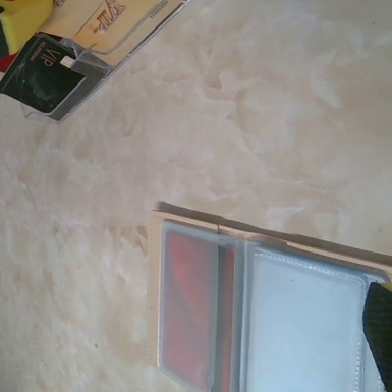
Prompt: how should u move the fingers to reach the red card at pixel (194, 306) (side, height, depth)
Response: right 1.5 centimeters, down 10.8 centimeters, forward 10.1 centimeters

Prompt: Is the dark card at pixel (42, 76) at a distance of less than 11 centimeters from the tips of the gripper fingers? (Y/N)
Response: N

